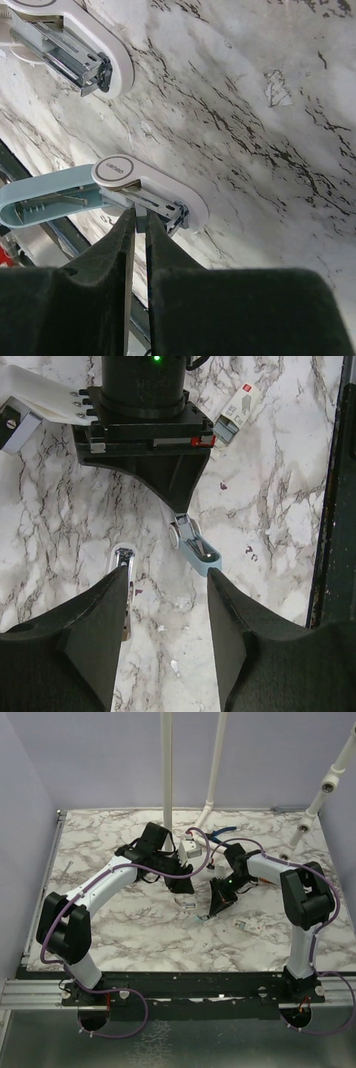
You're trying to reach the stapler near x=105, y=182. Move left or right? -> Left.
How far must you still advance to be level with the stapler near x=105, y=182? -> ~0.018m.
